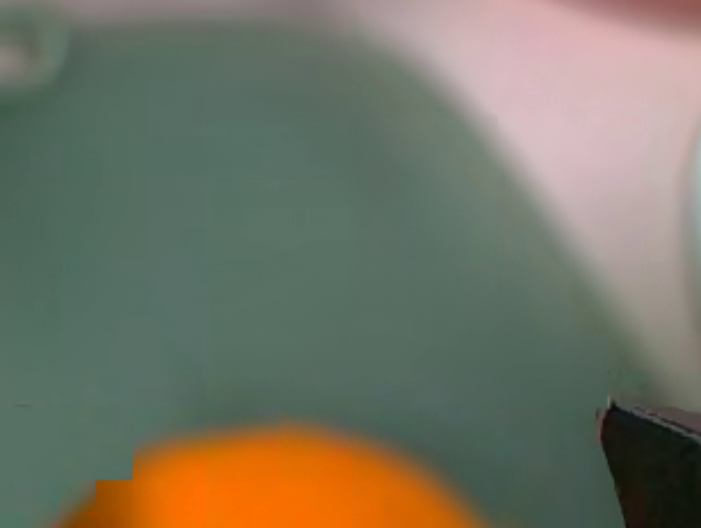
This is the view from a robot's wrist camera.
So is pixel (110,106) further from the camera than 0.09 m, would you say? yep
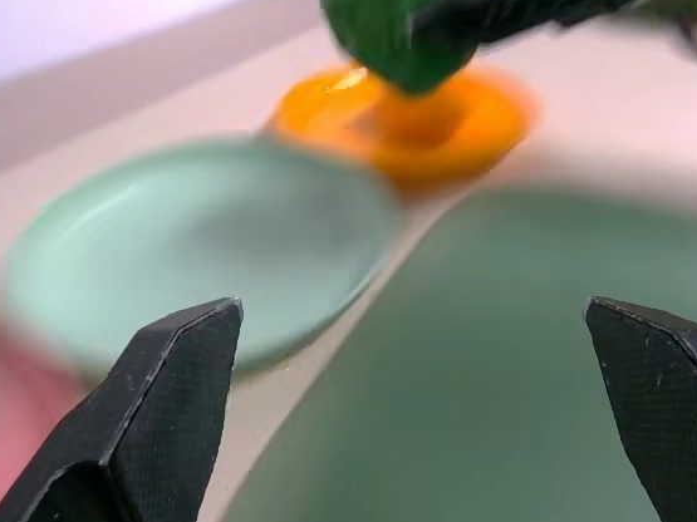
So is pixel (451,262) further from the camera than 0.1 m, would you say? yep
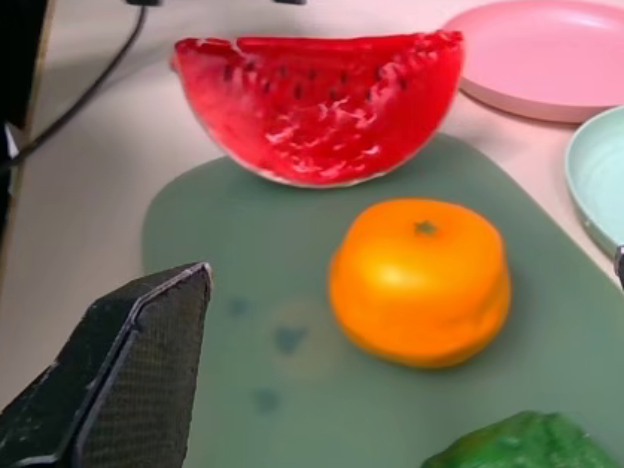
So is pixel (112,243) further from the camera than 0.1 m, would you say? yep
